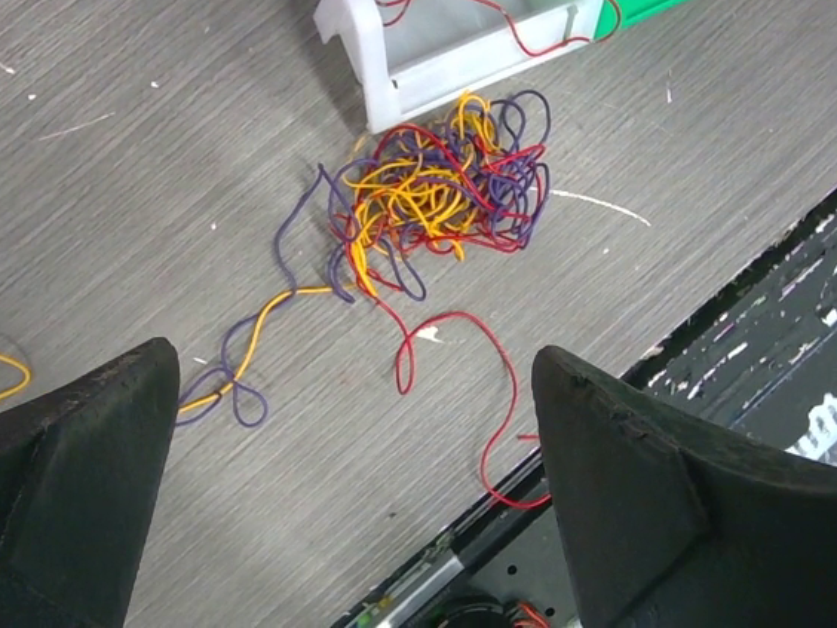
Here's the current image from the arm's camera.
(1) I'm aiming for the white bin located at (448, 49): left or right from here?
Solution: Right.
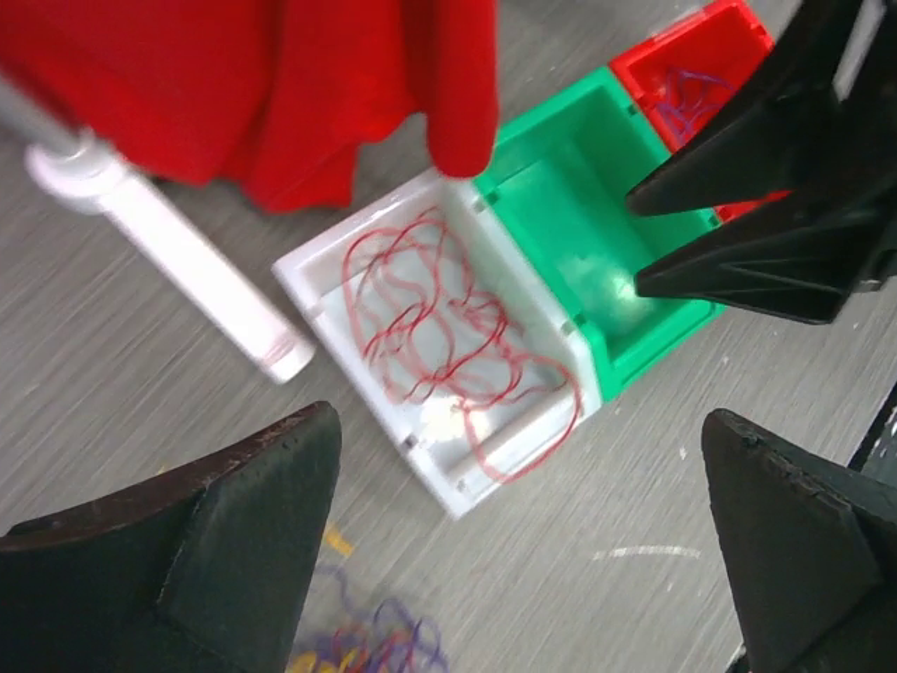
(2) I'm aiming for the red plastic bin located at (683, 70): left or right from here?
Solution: Right.
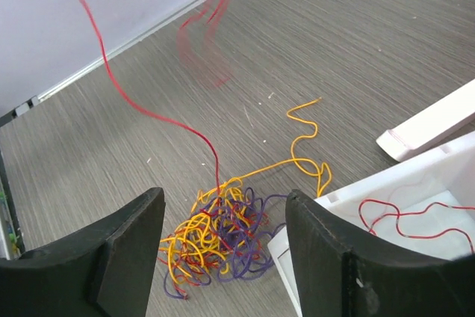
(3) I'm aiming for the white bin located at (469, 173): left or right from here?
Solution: Right.
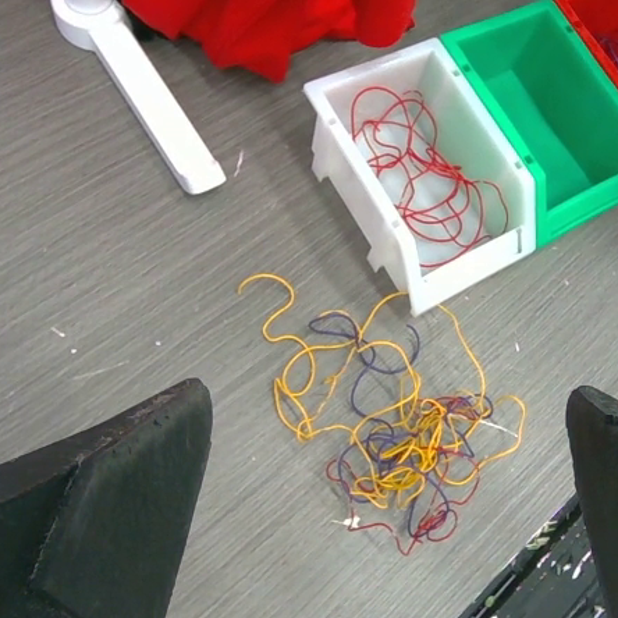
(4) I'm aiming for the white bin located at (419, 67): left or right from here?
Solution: Right.
